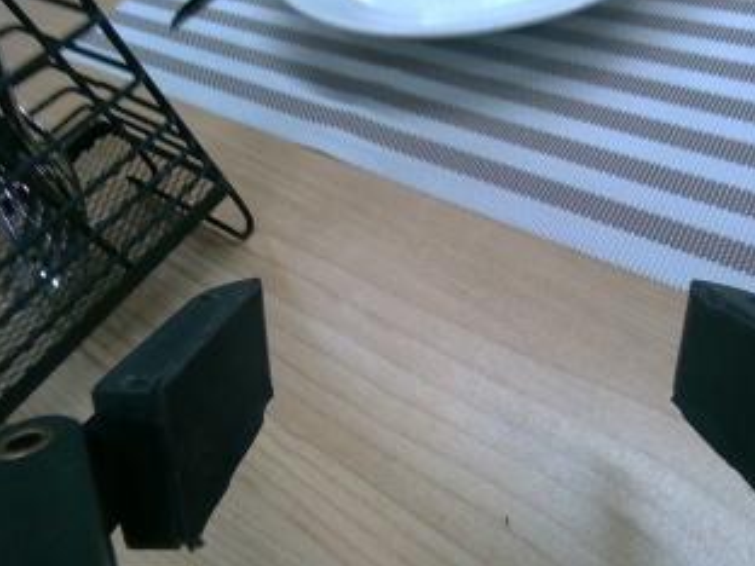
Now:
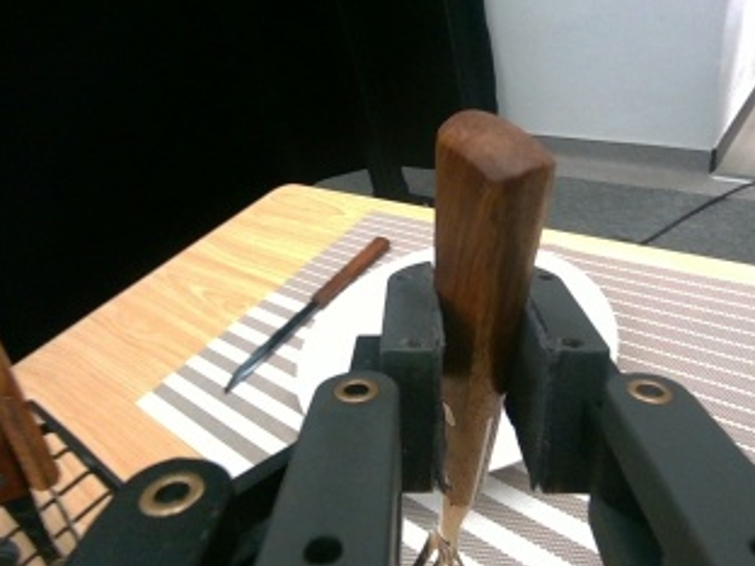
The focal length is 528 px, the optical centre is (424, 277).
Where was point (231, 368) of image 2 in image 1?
[174, 7]
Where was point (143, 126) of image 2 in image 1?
out of view
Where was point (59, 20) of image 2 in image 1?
out of view
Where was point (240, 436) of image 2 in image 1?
[197, 66]
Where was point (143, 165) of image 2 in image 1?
out of view
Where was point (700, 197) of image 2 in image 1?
out of view
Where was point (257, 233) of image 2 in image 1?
out of view
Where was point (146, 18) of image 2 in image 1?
out of view
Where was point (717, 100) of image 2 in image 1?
out of view
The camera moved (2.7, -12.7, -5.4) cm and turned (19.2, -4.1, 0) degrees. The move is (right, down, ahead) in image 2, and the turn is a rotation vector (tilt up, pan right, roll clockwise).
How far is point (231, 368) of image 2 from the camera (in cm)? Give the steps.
Match in image 1: (174, 7)
Lens distortion: small
With the camera's turn undone = (174, 7) rotated by (-19.2, 4.1, 0) degrees = (241, 208)
Shift in y = 208 − 368 = -160 px
Pixels from centre = 208 − 277 = -69 px
Depth = (focal length × move down − pixels from centre × move ahead) / shift = (528 × (-12.7) − (-69) × (-5.4)) / (-160) = (-6705.6 − 372.6) / (-160) = -7078.2 / (-160) = 44.2 cm
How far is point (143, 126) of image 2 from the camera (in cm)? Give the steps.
Match in image 1: out of view, so can't triangulate
Depth ≈ 104.6 cm
